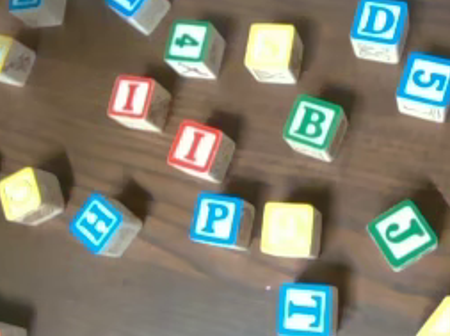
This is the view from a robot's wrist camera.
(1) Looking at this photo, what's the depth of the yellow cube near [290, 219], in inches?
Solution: 13.6
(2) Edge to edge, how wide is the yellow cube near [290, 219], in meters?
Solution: 0.034
